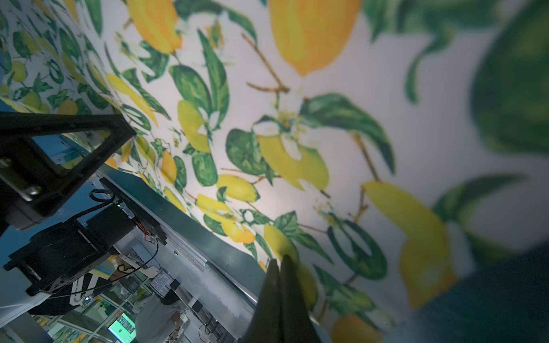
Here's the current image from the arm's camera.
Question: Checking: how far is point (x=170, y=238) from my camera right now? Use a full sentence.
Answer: From where the picture was taken, point (x=170, y=238) is about 35.3 cm away.

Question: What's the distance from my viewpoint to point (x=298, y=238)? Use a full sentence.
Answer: Seen from the camera, point (x=298, y=238) lies at a depth of 9.0 cm.

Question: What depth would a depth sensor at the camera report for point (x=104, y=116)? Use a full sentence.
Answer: The distance from the camera to point (x=104, y=116) comes out to 13.0 cm.

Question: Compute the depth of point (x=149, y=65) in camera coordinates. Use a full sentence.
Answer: The estimated depth of point (x=149, y=65) from the camera is 8.6 cm.

